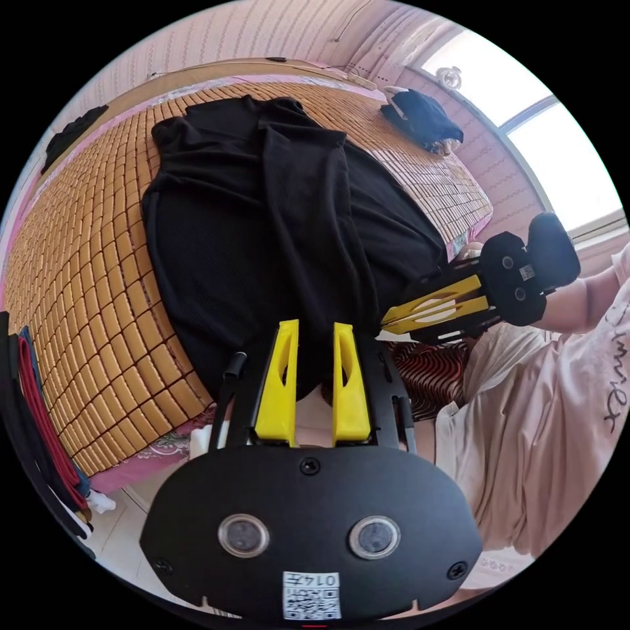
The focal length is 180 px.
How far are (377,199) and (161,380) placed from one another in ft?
1.366

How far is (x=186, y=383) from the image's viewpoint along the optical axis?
0.532 feet

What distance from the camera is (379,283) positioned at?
0.267 metres

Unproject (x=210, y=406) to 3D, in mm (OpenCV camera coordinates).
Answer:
(-117, 93, 170)

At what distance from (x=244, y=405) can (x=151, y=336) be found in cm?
18.0

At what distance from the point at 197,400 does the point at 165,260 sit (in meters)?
0.161

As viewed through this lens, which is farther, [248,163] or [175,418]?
[248,163]

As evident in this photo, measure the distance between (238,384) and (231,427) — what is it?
21 millimetres

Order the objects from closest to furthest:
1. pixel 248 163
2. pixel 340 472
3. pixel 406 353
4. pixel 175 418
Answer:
pixel 340 472 → pixel 175 418 → pixel 248 163 → pixel 406 353

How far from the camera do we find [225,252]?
0.192 meters

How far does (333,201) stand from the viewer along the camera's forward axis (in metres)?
0.235

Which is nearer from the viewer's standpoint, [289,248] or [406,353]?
[289,248]

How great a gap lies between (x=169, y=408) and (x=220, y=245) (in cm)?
19.7

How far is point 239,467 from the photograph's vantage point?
43mm

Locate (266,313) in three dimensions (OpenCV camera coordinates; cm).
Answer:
(-5.7, -0.9, 20.1)

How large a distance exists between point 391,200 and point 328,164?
0.456 ft

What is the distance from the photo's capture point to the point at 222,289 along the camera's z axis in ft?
0.607

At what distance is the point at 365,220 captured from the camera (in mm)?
262

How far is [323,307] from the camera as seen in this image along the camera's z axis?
0.724 feet

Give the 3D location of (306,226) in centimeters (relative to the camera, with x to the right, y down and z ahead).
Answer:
(-1.4, -12.2, 22.1)

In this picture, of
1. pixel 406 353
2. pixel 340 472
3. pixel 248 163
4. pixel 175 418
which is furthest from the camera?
pixel 406 353

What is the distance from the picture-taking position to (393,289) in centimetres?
27.6

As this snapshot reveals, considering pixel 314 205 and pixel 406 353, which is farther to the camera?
pixel 406 353
